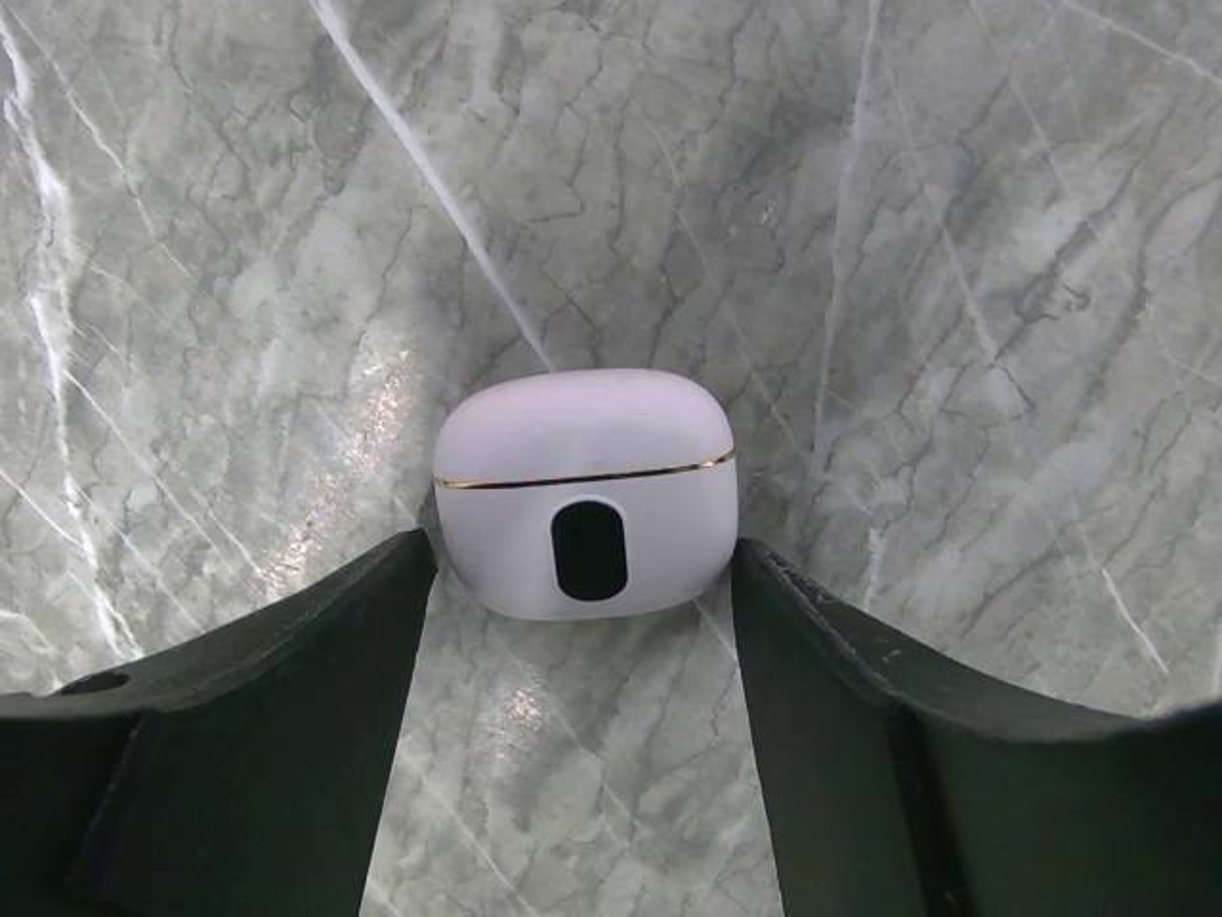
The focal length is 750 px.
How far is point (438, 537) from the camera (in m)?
0.152
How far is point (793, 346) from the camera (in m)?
0.141
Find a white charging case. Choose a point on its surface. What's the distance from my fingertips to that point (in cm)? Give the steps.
Where the fingertips would meet: at (578, 552), depth ≈ 14.9 cm
White charging case: at (587, 486), depth ≈ 12.4 cm
Forward = object depth − fingertip depth = 12.4 − 14.9 = -2.5 cm
Right of the fingertips ≈ 0.2 cm
Down from the fingertips ≈ -1.4 cm
Total distance = √(forward² + right² + down²) = √((-2.5)² + 0.2² + (-1.4)²) = 2.9 cm
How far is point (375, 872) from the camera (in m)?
0.178
